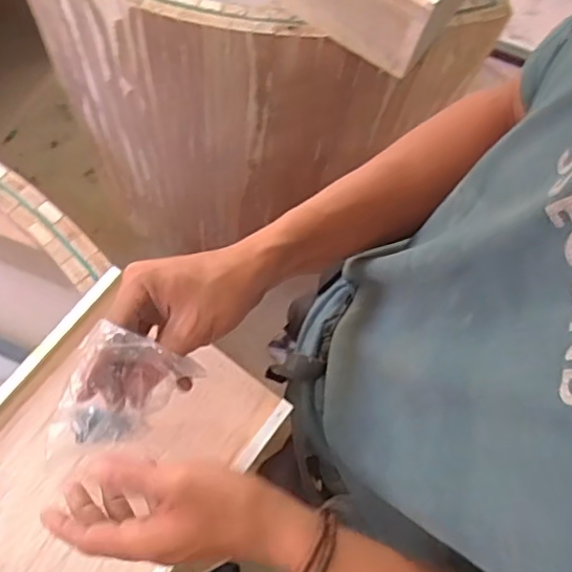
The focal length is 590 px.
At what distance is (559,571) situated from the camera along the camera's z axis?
8.97 inches

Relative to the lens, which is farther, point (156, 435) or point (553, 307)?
point (156, 435)

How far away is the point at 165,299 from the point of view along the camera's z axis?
0.39 m

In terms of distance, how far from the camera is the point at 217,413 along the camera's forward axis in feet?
1.62

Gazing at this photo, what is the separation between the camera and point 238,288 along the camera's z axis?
398 mm

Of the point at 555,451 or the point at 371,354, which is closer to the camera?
the point at 555,451

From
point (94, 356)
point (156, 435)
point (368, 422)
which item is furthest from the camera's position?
point (156, 435)

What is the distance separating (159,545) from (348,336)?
8.08 inches

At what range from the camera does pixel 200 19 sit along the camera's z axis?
77.6cm

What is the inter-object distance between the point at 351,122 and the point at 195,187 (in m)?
0.38

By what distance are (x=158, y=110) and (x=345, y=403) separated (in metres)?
0.74

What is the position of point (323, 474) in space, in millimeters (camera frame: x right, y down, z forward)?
(31, 167, 533)

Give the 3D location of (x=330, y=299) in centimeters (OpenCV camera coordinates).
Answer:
(4.1, 1.2, 57.6)

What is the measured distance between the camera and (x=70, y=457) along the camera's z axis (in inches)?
18.36

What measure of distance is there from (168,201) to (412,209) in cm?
95.9

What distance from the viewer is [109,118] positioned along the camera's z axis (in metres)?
1.11

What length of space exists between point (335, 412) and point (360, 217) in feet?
0.50

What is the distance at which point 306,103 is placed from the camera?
921 mm

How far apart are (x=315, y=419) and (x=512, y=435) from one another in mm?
279

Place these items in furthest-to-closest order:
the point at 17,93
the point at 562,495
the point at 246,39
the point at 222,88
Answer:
the point at 17,93, the point at 222,88, the point at 246,39, the point at 562,495

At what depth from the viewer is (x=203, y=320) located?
387 millimetres

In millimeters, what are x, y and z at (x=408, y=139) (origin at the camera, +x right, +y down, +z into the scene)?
(88, -107, 442)

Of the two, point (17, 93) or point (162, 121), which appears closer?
point (162, 121)
